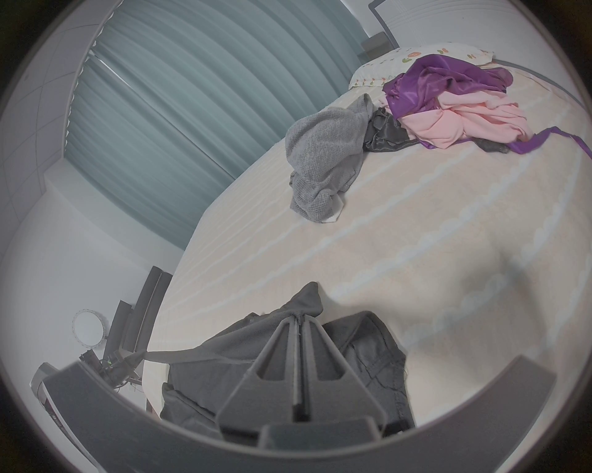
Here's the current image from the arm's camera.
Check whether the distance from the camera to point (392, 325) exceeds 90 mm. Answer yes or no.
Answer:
yes
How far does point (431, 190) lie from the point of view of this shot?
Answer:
The camera is 163 mm from point (431, 190).
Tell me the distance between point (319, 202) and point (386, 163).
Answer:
About 146 mm, straight-line.
